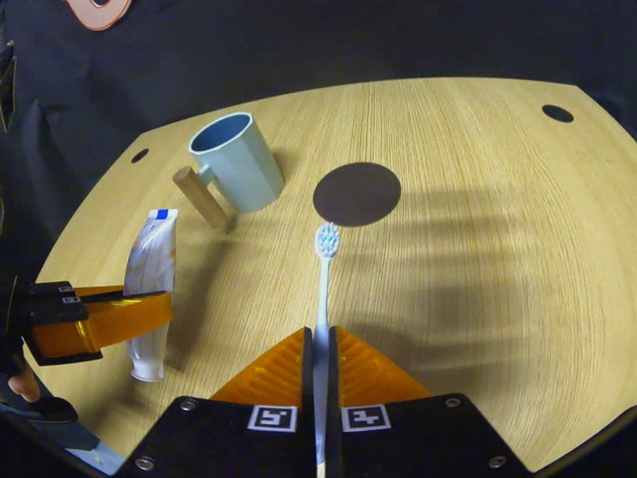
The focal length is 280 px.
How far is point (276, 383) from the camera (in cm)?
8.9
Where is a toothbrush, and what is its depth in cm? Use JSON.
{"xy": [326, 241], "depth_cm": 17.7}
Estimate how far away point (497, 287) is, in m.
0.182
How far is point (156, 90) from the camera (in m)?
0.536
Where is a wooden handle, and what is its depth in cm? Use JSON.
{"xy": [187, 180], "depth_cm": 23.3}
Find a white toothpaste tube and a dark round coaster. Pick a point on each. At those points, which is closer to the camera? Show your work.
White toothpaste tube: at (149, 278), depth ~ 18.5 cm
Dark round coaster: at (358, 193), depth ~ 29.1 cm
Compare the depths: 18.5 < 29.1
Answer: white toothpaste tube
